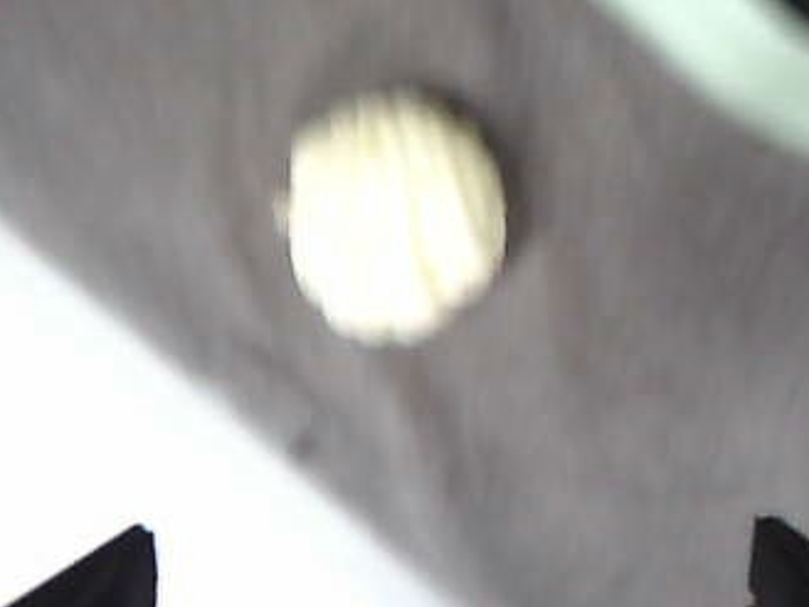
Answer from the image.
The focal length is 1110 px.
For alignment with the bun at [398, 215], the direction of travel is left.
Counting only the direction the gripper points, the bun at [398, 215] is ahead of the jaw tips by 142 millimetres.
